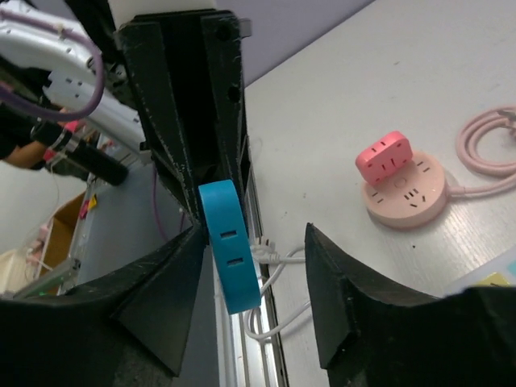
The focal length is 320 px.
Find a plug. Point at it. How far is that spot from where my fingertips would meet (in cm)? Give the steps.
Where the fingertips would meet: pixel (253, 231), depth ≈ 14.9 cm
Plug: pixel (389, 153), depth ≈ 37.1 cm
Forward = object depth - fingertip depth = 37.1 - 14.9 = 22.2 cm
Right of the fingertips ≈ 15.2 cm
Down from the fingertips ≈ -6.3 cm
Distance = √(forward² + right² + down²) = √(22.2² + 15.2² + (-6.3)²) = 27.6 cm
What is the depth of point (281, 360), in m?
0.394
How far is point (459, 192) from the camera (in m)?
0.368
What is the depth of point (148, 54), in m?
0.168
